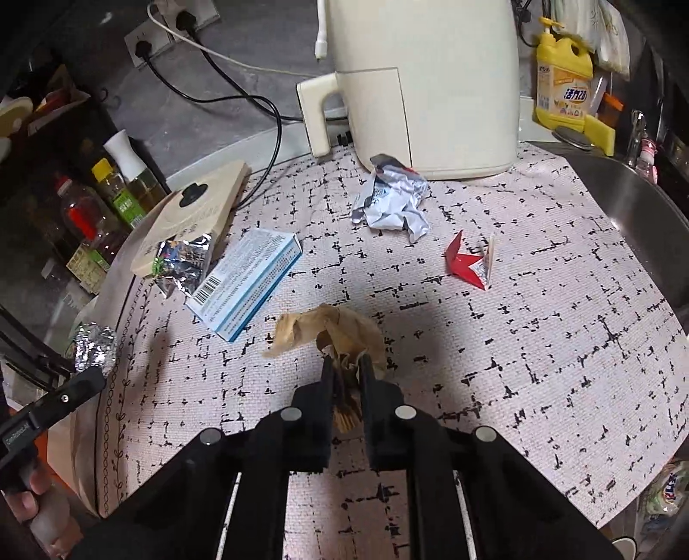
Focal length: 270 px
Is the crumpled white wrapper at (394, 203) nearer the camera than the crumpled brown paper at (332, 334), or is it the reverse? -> The crumpled brown paper.
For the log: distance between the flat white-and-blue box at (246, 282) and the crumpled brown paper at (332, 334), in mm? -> 102 mm.
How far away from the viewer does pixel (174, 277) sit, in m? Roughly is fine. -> 0.25 m.
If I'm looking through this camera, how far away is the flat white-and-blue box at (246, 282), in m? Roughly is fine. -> 0.21 m.
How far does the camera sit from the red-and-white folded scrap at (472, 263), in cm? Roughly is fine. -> 19 cm.
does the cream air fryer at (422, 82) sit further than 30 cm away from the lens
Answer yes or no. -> No.
